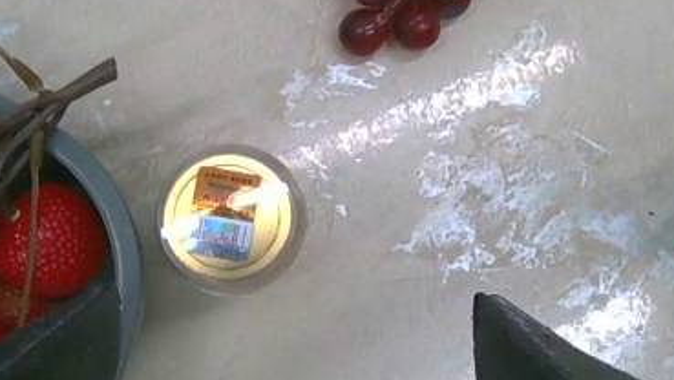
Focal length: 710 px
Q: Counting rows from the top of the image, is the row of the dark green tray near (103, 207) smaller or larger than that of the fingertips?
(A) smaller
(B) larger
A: (A)
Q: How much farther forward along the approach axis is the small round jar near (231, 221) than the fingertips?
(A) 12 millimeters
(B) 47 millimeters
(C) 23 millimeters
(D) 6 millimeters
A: (B)
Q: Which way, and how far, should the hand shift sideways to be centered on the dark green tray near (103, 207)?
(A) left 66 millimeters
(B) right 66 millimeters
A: (A)
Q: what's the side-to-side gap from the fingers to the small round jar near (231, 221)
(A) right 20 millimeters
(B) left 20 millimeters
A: (B)
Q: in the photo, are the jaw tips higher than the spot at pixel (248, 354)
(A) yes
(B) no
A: (A)
